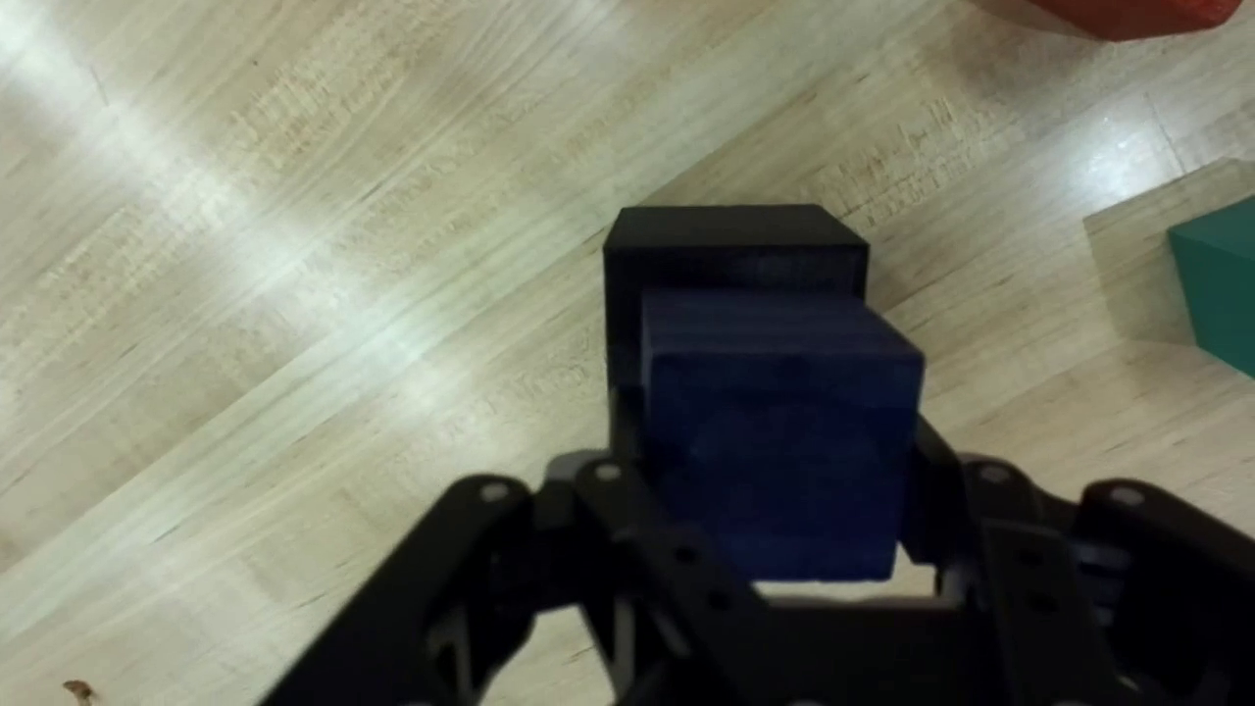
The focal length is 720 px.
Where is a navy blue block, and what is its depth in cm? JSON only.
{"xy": [781, 371], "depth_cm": 13.4}
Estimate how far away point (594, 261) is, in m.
0.250
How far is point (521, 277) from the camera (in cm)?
25.4
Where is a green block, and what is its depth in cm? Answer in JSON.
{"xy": [1213, 241], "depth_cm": 21.0}
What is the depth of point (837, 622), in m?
0.091
